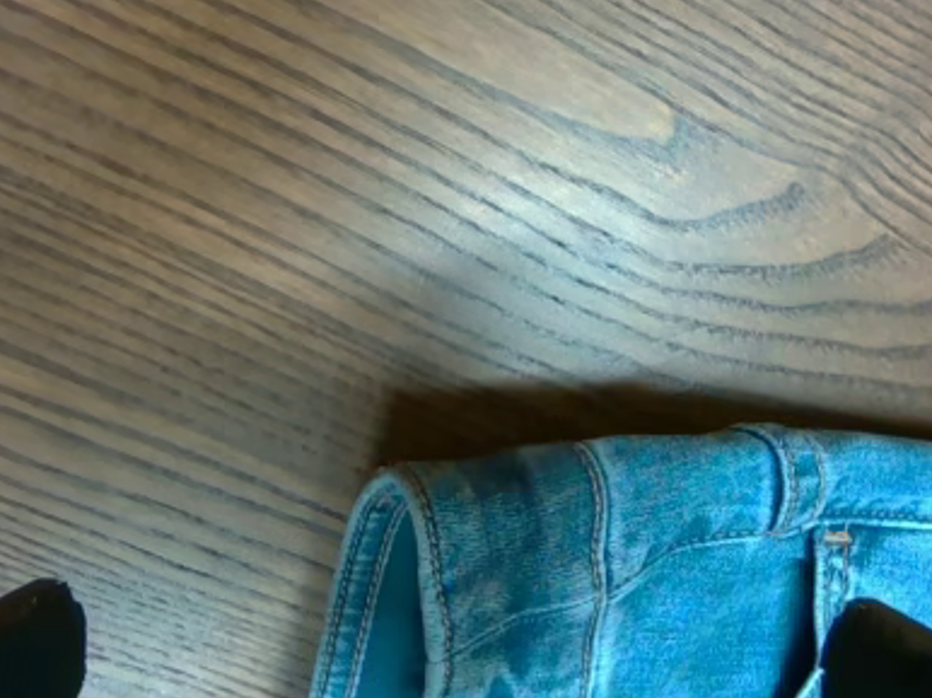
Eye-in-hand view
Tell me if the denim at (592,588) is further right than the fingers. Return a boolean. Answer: True
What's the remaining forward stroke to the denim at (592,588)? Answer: 2.3 in or so.
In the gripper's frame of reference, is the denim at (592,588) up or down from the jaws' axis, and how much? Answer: The gripper should go 1.9 in down.
